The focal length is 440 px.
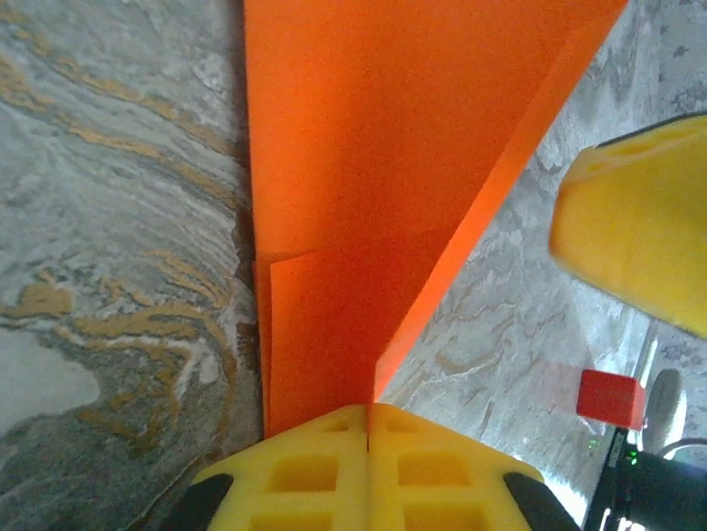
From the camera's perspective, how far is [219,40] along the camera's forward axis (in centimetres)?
6.8

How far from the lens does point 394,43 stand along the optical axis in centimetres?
7.8

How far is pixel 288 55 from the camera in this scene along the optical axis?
2.79 inches

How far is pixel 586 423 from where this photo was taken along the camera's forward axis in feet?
0.973

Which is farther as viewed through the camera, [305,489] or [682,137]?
[682,137]

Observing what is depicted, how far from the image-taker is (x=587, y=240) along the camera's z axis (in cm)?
9.0

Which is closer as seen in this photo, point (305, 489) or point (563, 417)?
point (305, 489)

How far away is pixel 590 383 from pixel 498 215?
175mm

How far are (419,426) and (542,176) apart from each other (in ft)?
0.494

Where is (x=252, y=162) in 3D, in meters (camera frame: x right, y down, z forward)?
(-0.018, -0.017, 0.072)

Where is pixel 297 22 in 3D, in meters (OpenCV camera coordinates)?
(-0.010, -0.040, 0.072)

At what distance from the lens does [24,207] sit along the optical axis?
0.051 m

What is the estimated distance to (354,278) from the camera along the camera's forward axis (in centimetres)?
8.3

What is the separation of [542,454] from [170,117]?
0.770 feet

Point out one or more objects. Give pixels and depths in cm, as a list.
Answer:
- sheet [365,166]: 8.0 cm

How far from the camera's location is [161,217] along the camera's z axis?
0.063 m
